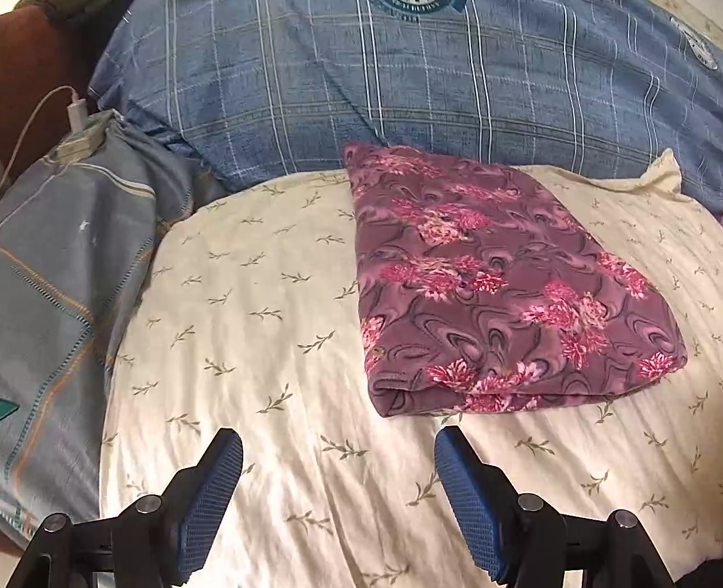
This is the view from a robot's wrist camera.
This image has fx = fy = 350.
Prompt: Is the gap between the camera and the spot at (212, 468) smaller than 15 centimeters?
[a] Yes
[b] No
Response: a

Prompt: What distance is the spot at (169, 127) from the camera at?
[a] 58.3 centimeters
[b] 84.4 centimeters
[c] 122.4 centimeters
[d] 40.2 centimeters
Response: d

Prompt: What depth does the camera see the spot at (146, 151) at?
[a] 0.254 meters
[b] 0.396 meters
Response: b

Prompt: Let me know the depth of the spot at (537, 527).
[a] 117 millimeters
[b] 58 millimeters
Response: b

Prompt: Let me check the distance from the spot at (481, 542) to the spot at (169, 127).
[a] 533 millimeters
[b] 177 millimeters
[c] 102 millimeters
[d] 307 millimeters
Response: a

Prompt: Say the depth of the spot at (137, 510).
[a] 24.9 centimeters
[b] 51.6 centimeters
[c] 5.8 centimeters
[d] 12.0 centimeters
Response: c

